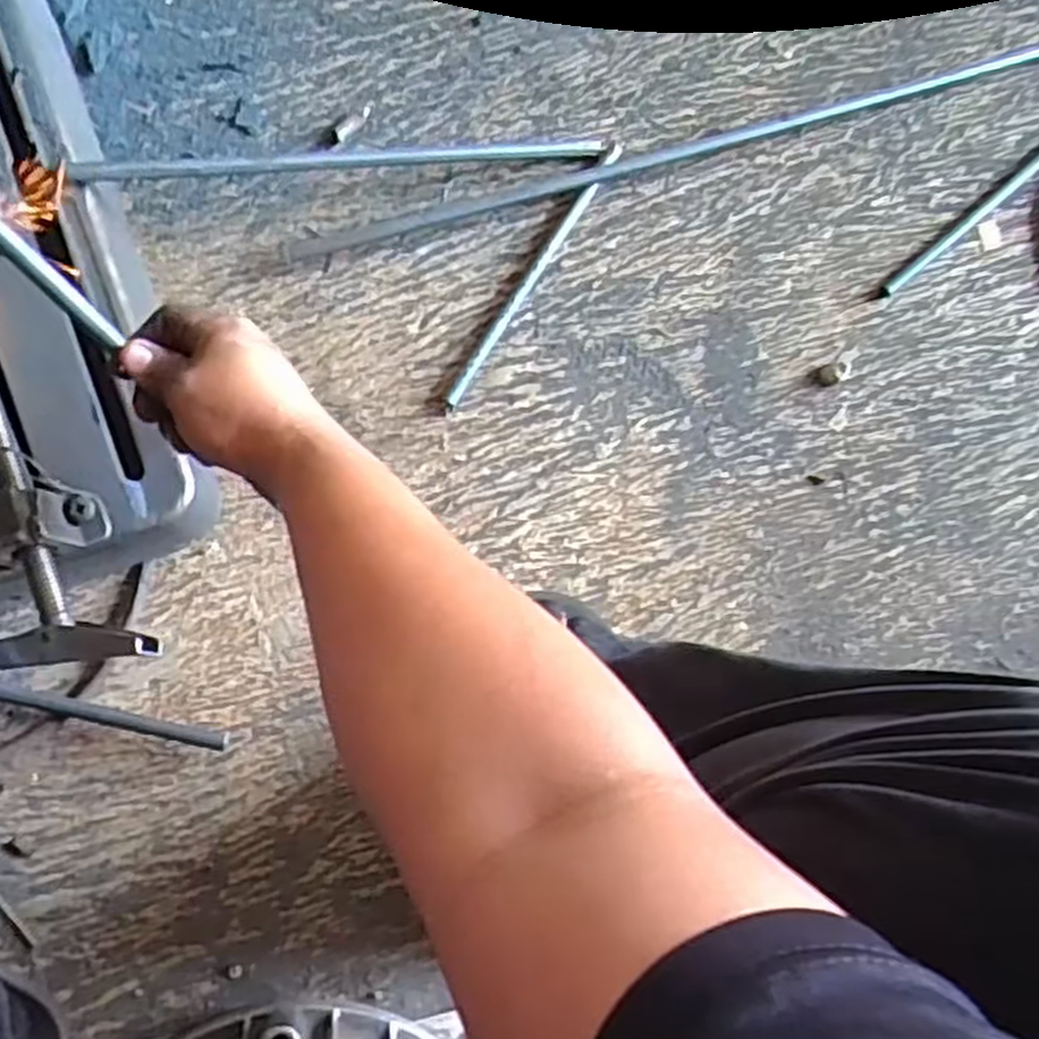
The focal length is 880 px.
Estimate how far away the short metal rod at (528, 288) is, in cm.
68.0
